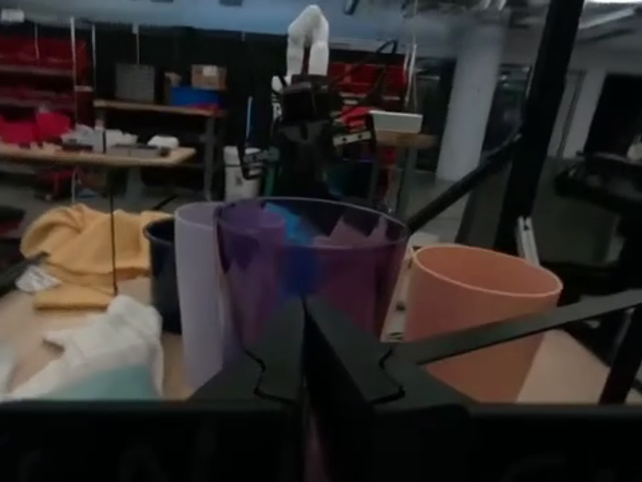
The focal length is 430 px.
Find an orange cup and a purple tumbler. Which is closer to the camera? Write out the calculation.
Orange cup: pixel (471, 303), depth: about 22.5 cm
Purple tumbler: pixel (316, 248), depth: about 17.5 cm
Comparison: 17.5 < 22.5
Answer: purple tumbler
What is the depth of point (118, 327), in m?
0.375
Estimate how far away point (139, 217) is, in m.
0.688
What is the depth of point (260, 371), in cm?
6.7
